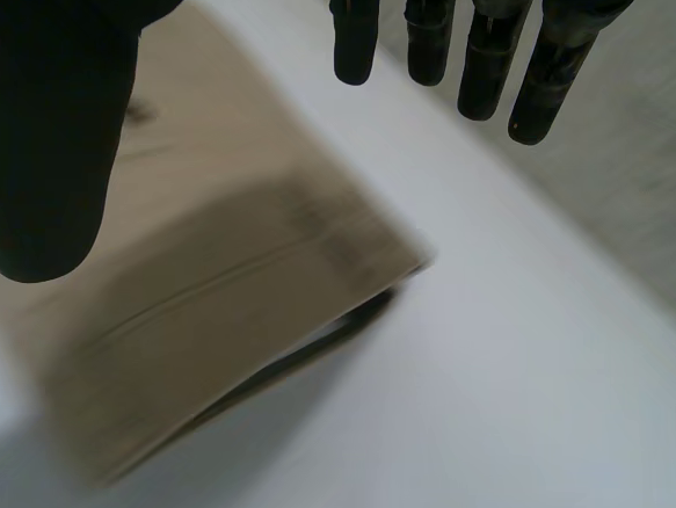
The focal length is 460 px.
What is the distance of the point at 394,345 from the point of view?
0.355 m

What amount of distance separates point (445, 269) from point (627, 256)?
0.338 m

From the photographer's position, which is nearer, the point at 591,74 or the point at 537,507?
the point at 537,507

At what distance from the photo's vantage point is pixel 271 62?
20.10 inches

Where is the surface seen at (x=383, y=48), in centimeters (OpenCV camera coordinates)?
(6.7, -30.4, 66.4)

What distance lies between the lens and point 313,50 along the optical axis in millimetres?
557

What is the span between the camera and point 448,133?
0.585 m

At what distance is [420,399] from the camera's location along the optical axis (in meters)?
0.341

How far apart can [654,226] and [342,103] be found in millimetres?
423

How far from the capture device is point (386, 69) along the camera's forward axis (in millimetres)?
623

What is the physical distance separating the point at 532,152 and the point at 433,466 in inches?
18.15

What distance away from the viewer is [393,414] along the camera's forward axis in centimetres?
32.5

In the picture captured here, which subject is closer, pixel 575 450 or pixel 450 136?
pixel 575 450

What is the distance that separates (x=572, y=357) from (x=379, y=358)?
21.3 cm

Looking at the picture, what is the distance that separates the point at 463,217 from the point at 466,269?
0.071 meters

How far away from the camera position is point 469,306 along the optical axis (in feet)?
1.340

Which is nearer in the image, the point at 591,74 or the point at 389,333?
the point at 389,333

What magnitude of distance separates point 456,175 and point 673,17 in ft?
0.953

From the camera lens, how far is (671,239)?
56.8cm

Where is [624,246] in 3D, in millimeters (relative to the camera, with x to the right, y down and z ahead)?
(379, -10, 600)

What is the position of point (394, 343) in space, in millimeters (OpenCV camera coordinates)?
(44, 69, 356)
